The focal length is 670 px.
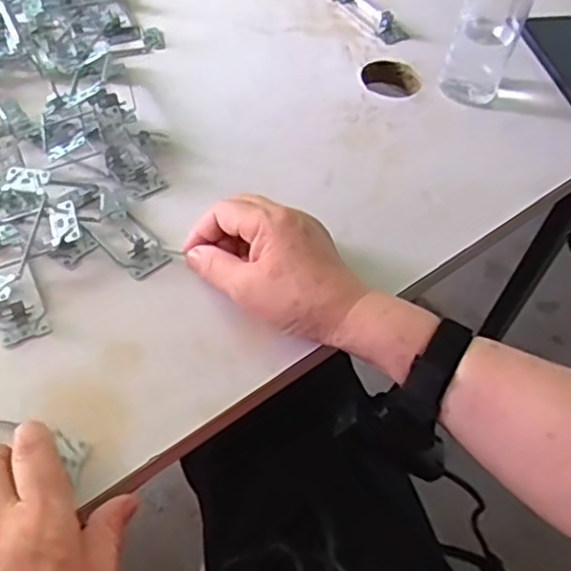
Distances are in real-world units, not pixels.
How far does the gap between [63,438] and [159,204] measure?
0.207 meters

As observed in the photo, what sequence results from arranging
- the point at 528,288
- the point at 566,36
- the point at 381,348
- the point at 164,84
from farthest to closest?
the point at 528,288
the point at 566,36
the point at 164,84
the point at 381,348

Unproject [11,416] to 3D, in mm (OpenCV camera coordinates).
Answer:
(-172, 82, 417)

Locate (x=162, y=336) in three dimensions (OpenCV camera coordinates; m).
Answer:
(-0.085, 0.035, 0.462)

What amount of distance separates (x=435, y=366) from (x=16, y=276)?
28.5 cm

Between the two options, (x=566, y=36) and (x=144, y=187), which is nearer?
(x=144, y=187)

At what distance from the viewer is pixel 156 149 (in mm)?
571

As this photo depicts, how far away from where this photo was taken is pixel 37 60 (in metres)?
0.612

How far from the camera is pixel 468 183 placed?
58.0 cm

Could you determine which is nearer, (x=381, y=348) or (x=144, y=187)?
(x=381, y=348)

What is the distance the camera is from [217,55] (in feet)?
2.153

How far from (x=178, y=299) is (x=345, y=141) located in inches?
8.71

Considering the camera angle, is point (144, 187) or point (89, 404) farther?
point (144, 187)

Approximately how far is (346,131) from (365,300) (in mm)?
235

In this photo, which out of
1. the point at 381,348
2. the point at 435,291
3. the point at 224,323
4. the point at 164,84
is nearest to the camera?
the point at 381,348

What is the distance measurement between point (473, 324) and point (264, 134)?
826 mm

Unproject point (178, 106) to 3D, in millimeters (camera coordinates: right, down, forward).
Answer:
(-98, -163, 605)

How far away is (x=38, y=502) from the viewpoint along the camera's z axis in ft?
1.065

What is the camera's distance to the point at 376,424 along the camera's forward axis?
0.439m

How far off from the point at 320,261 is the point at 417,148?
0.199 metres

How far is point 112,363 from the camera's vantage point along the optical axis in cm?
44.7

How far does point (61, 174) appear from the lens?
0.543 m

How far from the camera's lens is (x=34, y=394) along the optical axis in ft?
1.402
